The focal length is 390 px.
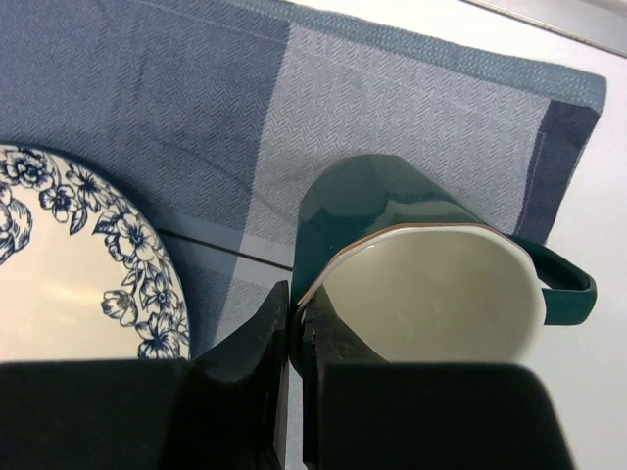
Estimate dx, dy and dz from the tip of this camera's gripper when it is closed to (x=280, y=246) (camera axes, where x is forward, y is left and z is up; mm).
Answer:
(86, 16, 14)

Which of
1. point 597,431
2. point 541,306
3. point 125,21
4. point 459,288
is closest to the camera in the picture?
point 541,306

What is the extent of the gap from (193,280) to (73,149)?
10.4cm

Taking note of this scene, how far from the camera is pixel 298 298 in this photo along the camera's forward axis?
0.118m

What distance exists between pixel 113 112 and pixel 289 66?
106 mm

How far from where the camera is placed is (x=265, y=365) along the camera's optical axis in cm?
7.2

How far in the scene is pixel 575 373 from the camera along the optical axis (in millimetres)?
247

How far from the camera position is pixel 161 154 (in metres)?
0.228

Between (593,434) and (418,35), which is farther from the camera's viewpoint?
(593,434)

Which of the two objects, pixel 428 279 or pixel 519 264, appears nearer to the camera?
pixel 519 264

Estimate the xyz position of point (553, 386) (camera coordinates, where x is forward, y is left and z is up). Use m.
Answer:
(0.249, -0.154, -0.096)

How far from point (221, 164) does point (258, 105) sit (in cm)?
4.1

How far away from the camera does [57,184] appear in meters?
0.225

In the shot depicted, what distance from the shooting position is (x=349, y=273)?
17.9 cm

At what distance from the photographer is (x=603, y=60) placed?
224mm

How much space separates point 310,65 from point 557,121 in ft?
0.484

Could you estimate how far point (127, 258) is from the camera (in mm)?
233

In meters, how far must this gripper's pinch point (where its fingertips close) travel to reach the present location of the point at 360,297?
0.036

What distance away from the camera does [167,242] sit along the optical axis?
236mm

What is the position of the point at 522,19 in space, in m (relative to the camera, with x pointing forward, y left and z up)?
(0.222, -0.120, 0.127)

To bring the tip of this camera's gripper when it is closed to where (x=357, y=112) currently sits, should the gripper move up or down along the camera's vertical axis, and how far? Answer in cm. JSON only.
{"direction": "up", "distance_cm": 9.2}

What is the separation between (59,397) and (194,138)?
0.213 meters

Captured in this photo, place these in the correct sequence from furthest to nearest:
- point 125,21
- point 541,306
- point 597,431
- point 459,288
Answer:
1. point 597,431
2. point 125,21
3. point 459,288
4. point 541,306

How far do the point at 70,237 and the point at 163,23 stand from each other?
0.137m

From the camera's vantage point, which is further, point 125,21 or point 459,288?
point 125,21

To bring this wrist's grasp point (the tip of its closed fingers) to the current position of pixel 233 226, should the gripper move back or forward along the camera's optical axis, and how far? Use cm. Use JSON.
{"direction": "forward", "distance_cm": 8.5}

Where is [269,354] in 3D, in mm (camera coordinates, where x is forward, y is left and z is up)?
(80, 9, -24)
